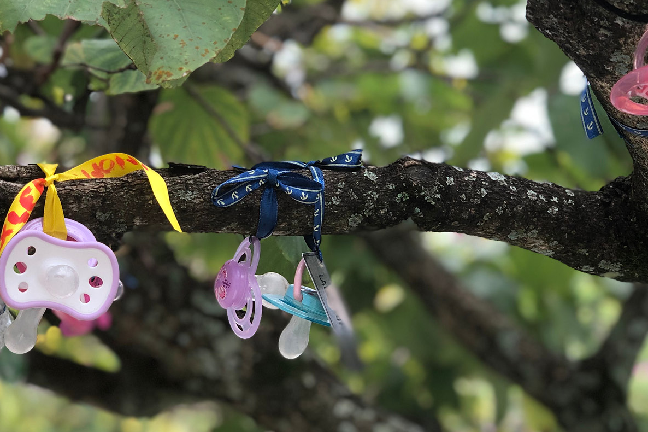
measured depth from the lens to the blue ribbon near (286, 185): 38.2 cm
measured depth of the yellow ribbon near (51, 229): 35.0 cm
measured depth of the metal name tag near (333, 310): 39.4 cm
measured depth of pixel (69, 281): 33.2 cm
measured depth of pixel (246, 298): 38.9 cm
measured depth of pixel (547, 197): 43.5 cm
